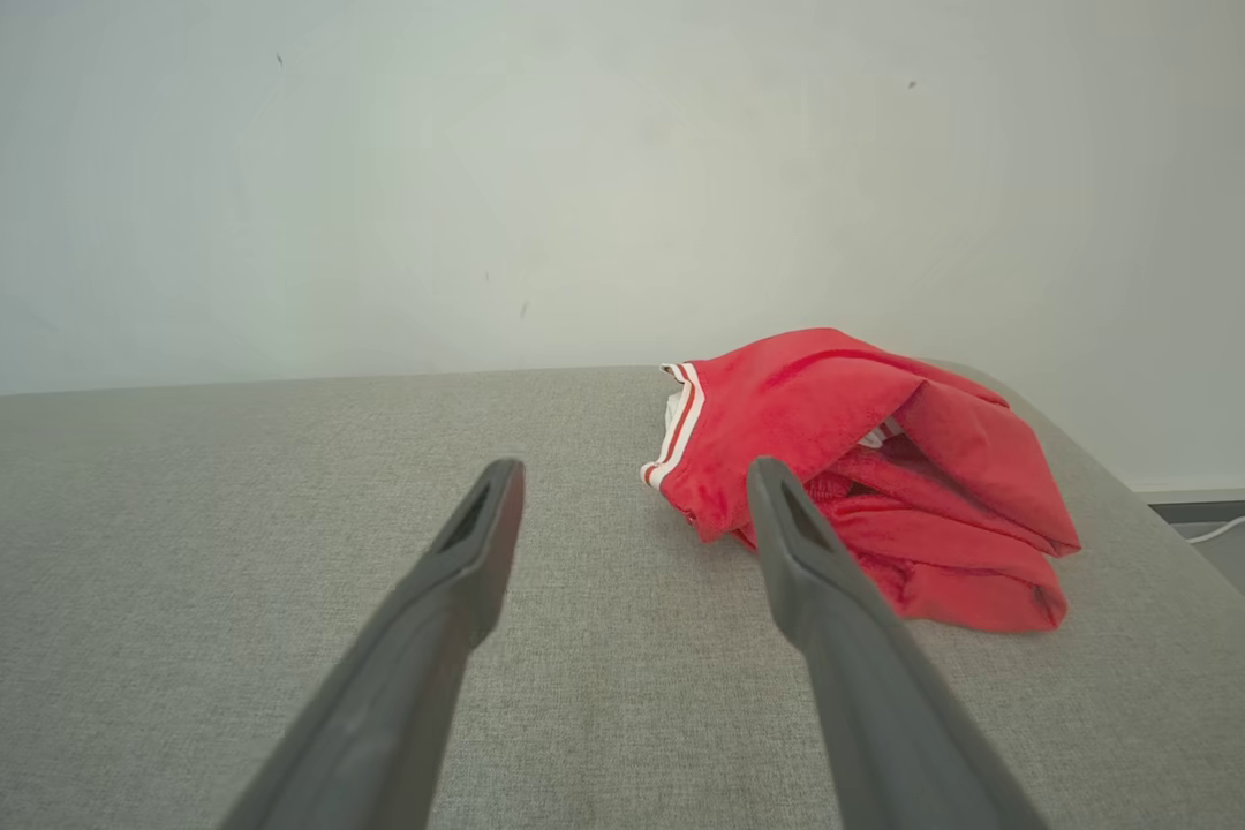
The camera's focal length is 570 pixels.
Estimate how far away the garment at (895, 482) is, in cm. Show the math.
Actual span ≈ 19.9 cm
Opposite edges: (671, 398), (1076, 550)
Span in the image = √((1076 - 671)² + (550 - 398)²) = 433 px
Depth = focal length × actual span / span in the image = 570 × 19.9 / 433 = 26.2 cm
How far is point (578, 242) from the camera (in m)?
0.562
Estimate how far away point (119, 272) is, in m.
0.571
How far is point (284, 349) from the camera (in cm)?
61.7
